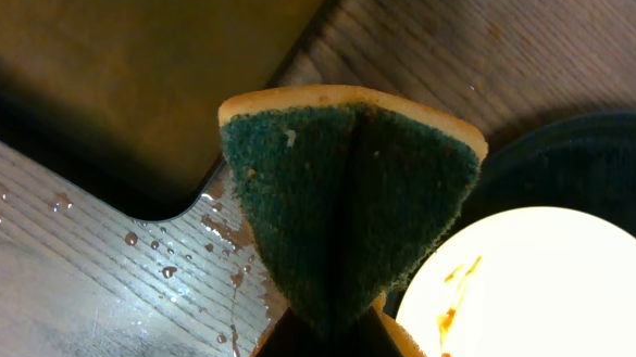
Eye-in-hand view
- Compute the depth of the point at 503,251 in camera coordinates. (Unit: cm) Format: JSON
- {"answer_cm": 23.2}
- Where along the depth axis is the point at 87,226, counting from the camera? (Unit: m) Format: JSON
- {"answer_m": 0.213}
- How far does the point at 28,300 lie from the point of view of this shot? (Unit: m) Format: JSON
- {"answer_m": 0.211}
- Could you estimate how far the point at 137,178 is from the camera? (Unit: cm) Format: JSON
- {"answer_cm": 21.0}
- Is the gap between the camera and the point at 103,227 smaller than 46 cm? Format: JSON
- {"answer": true}
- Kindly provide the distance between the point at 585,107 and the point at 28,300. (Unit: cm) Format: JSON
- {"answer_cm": 39.0}
